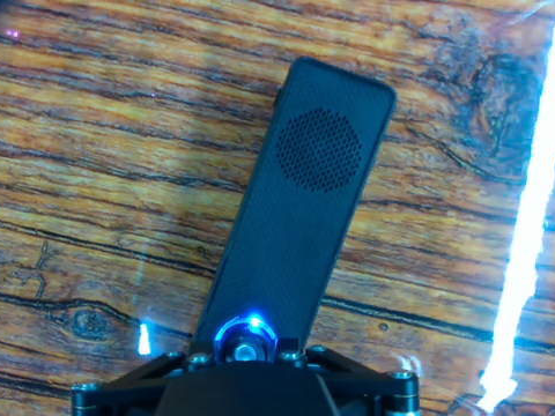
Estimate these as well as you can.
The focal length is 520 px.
Need to know how long the long matte-black bar speaker at pixel <334, 104> is before moving on. Answer in mm. -> 140 millimetres
check: width of the long matte-black bar speaker at pixel <334, 104> < 100 millimetres? -> Yes
what is distance of the long matte-black bar speaker at pixel <334, 104> to the camera
Answer in mm. -> 277 millimetres
